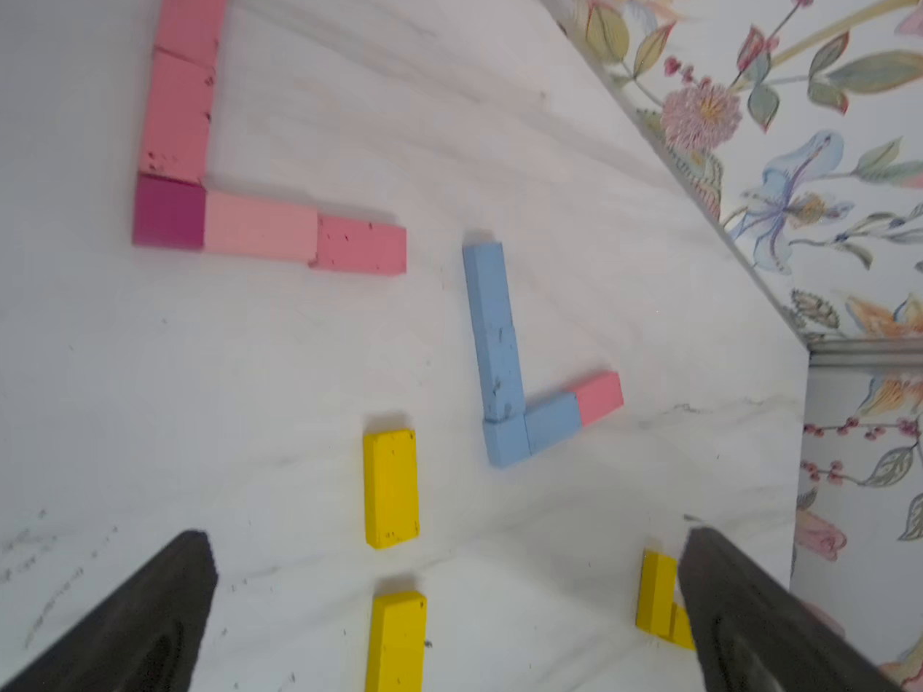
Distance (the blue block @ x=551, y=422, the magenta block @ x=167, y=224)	29 centimeters
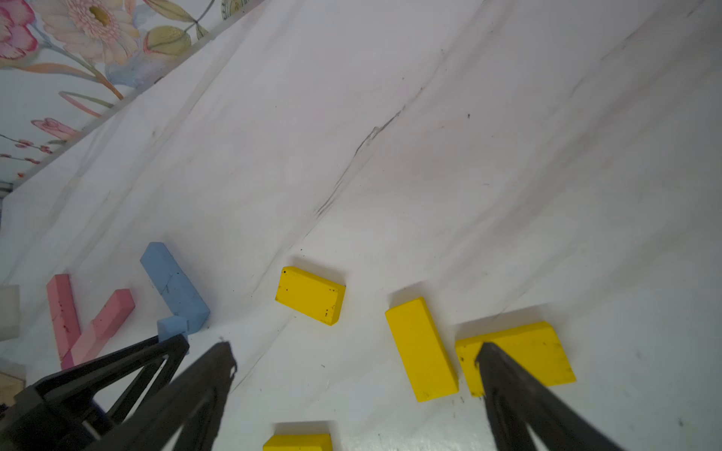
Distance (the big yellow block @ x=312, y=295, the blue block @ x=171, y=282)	18 centimeters
